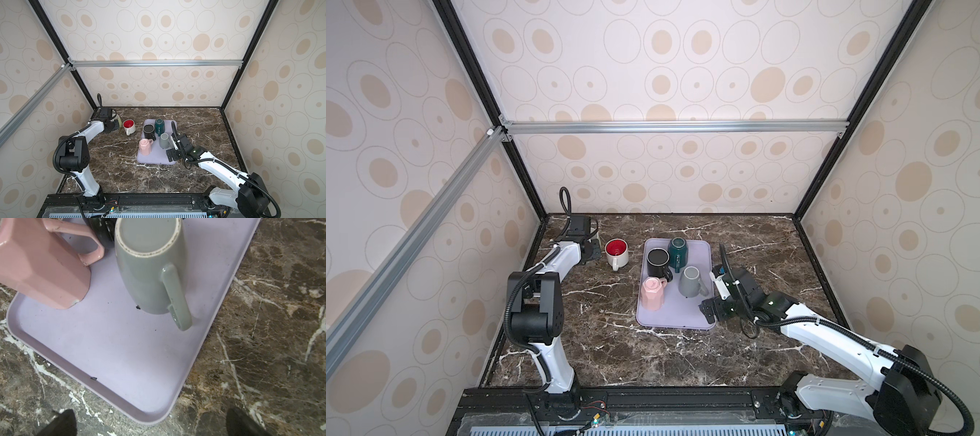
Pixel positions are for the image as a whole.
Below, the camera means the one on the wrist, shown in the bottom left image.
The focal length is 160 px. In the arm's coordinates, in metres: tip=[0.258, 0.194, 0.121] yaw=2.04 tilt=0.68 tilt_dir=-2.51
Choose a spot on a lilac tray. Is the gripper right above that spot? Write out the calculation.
Lilac tray: pixel (122, 358)
Where the gripper would land: (161, 387)
Offset right in the picture ≈ -0.052 m
Offset up in the picture ≈ 0.035 m
Picture right, in the arm's axes = (cos(yaw), sin(yaw)) = (cos(2.04), sin(2.04)) = (-0.452, 0.892)
Picture up, in the arm's axes = (-sin(yaw), cos(yaw)) = (-0.892, -0.452)
Move = offset right × picture right + offset up × picture up = -0.052 × (-0.452, 0.892) + 0.035 × (-0.892, -0.452) = (-0.008, -0.062) m
Goal = tip + move = (0.258, 0.194) + (-0.008, -0.062) = (0.250, 0.132) m
Length of the move = √((-0.008)² + (-0.062)²) = 0.063 m
Lined up (within 0.02 m)? 0.063 ≥ 0.02, so no
